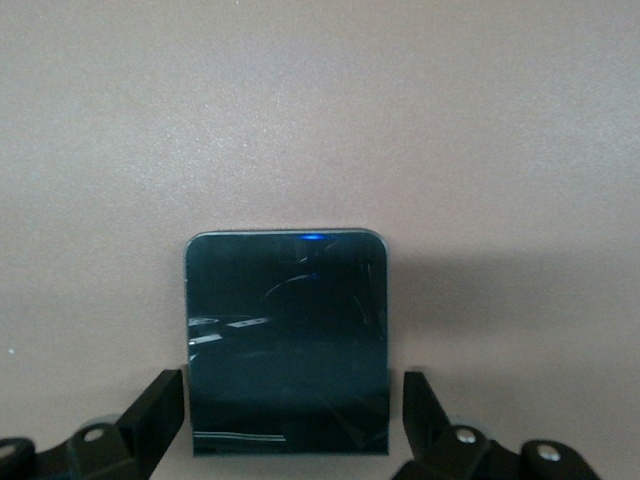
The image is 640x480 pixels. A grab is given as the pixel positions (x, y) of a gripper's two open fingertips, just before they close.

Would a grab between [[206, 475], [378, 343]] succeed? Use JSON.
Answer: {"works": false, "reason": "finger_hits_object"}

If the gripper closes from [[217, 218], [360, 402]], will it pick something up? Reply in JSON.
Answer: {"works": false, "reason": "finger_hits_object"}

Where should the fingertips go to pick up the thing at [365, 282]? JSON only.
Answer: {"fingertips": [[173, 340], [407, 338]]}

